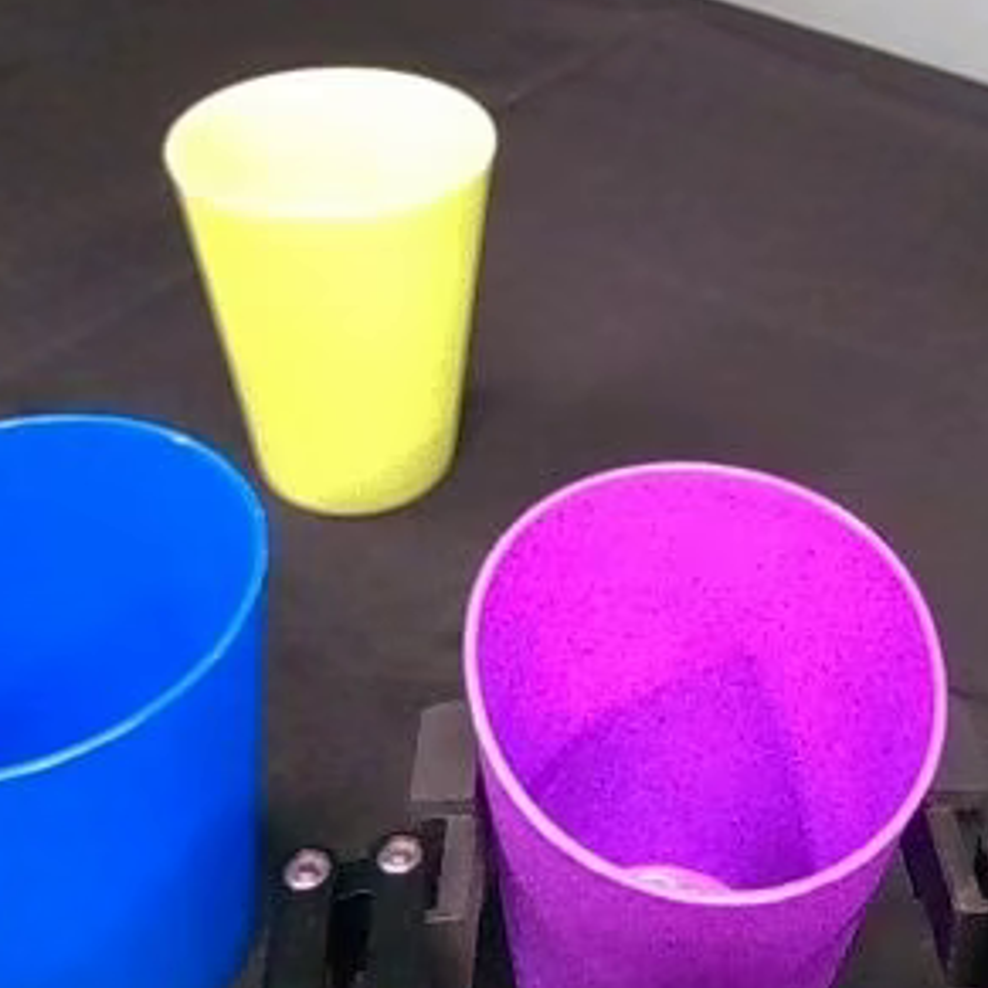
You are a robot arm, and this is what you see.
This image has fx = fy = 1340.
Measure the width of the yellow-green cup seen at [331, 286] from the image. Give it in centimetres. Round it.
5cm wide.
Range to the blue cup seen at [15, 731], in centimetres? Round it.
Its depth is about 21cm.
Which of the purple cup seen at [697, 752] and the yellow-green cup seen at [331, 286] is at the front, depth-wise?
The purple cup is nearer.
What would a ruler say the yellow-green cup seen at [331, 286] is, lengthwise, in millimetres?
I make the yellow-green cup seen at [331, 286] about 96mm.
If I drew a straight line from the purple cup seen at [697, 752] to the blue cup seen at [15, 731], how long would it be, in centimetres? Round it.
~11cm
